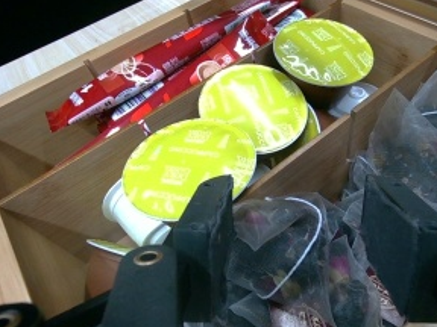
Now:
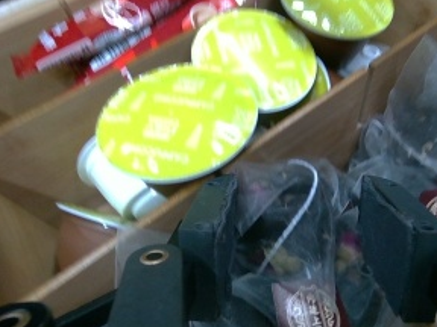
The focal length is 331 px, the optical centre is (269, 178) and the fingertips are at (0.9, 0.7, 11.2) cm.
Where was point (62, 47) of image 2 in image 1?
[88, 103]
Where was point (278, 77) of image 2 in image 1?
[274, 123]
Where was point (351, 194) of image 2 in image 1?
[341, 222]
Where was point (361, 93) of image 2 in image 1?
[347, 133]
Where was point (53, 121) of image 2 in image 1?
[83, 169]
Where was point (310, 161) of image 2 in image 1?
[304, 196]
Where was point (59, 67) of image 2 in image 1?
[86, 119]
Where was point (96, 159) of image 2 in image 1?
[118, 199]
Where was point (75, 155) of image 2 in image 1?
[100, 196]
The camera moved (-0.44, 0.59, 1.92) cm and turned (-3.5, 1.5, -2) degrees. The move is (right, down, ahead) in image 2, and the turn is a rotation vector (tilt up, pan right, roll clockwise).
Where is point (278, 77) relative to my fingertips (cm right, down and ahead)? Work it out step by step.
Match in image 1: (274, 123)
Lens distortion: small
Corrected for the turn = (274, 123) rotated by (3.5, -1.5, 2) degrees = (268, 102)
Parallax in y = 102 - 77 = 25 px
Pixels from centre = 102 - 178 = -76 px
Depth = (focal length * move down - pixels from centre * move ahead) / parallax = (331 * 0.59 - (-76) * 1.92) / 25 = (195.29 - (-145.92)) / 25 = 341.21 / 25 = 13.6 cm
Right of the camera = (x - centre x) * depth / focal length = (278 - 269) * 13.6 / 331 = 0.4 cm
Down from the camera = (y - centre y) * depth / focal length = (77 - 178) * 13.6 / 331 = -4.1 cm
Offset = (right, down, depth) - fingertips = (0.4, -4.1, 13.6) - (0.9, 0.7, 11.2) = (-0.5, -4.8, 2.4) cm
Would the fingertips close on that exact spot? no
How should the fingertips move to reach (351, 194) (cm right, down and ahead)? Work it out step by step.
Match in image 1: (341, 222)
Lens distortion: small
Corrected for the turn = (341, 222) rotated by (3.5, -1.5, 2) degrees = (330, 204)
Parallax in x = 330 - 351 = -21 px
Pixels from centre = 330 - 269 = 61 px
Depth = (focal length * move right - pixels from centre * move ahead) / parallax = (331 * (-0.44) - 61 * 1.92) / (-21) = (-145.64 - 117.12) / (-21) = -262.76 / (-21) = 12.5 cm
Right of the camera = (x - centre x) * depth / focal length = (351 - 269) * 12.5 / 331 = 3.1 cm
Down from the camera = (y - centre y) * depth / focal length = (194 - 178) * 12.5 / 331 = 0.6 cm
Offset = (right, down, depth) - fingertips = (3.1, 0.6, 12.5) - (0.9, 0.7, 11.2) = (2.2, -0.1, 1.3) cm
Would the fingertips close on that exact spot? maybe
